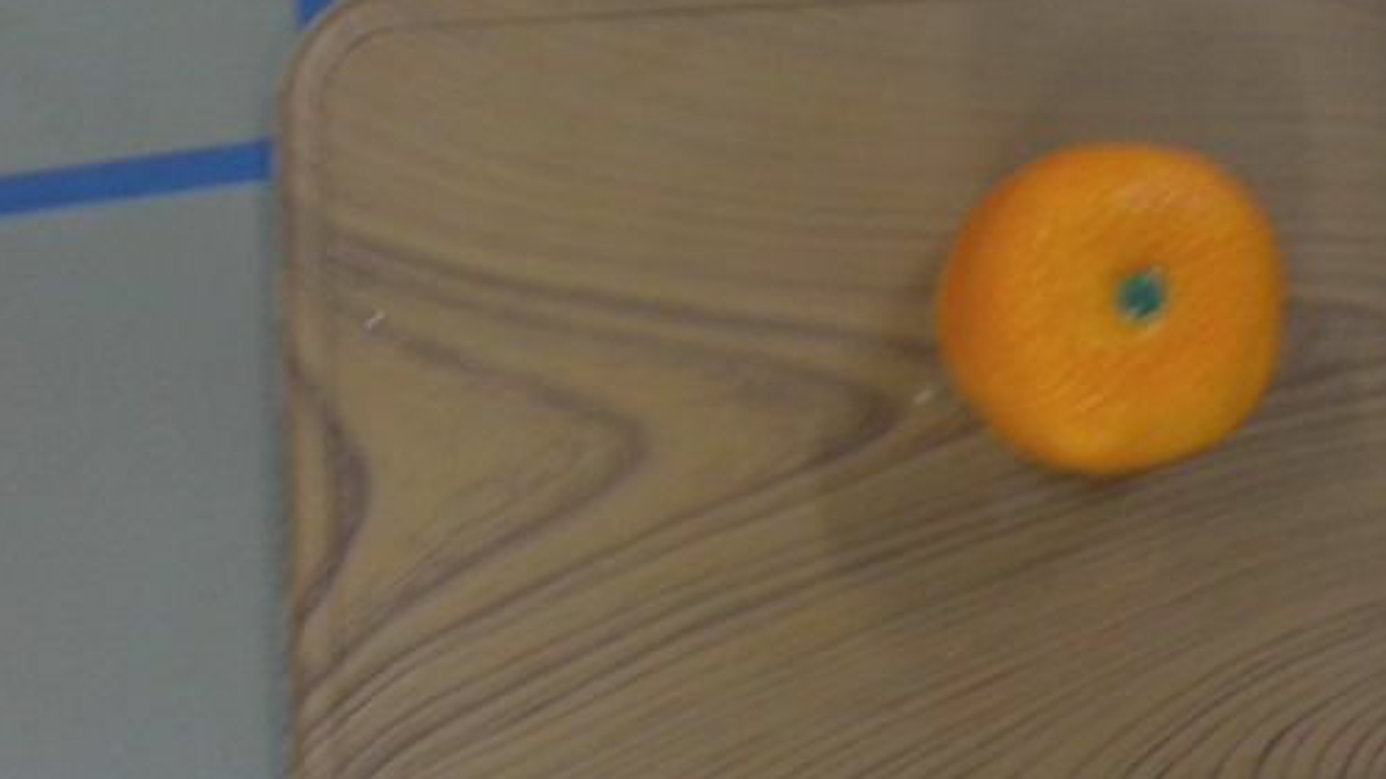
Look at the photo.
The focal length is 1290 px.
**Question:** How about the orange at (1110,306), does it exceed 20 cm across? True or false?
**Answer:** false

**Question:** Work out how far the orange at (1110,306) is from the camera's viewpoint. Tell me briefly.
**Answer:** The distance from the camera to the orange at (1110,306) is 25.7 cm.

